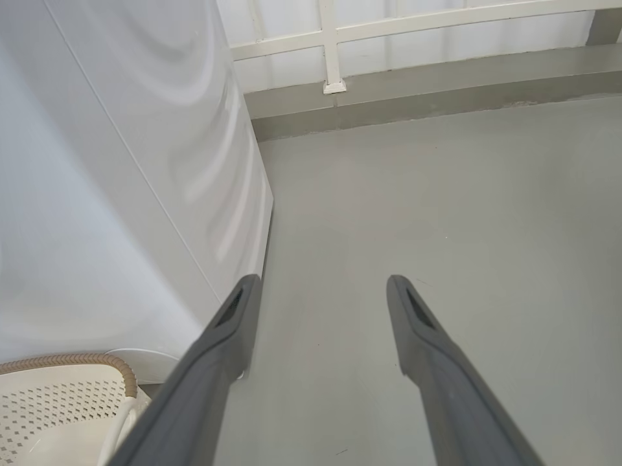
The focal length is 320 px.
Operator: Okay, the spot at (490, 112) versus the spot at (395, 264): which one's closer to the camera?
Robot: The spot at (395, 264).
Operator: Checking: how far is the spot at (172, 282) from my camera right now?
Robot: 28.3 cm.
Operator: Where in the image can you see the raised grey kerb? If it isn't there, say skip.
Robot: (482, 85)
